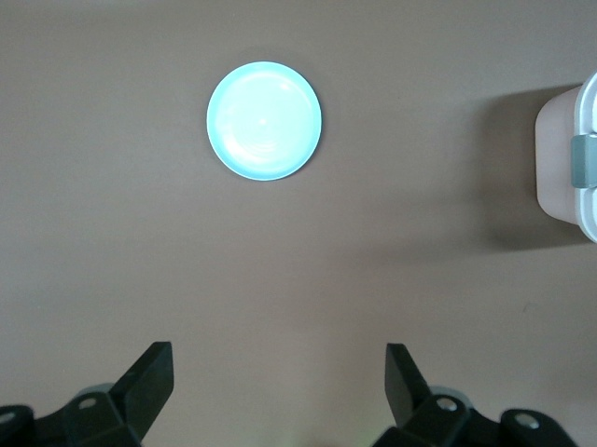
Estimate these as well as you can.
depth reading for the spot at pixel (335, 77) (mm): 578
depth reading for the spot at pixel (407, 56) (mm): 568
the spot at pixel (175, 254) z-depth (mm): 639
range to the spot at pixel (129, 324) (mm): 665
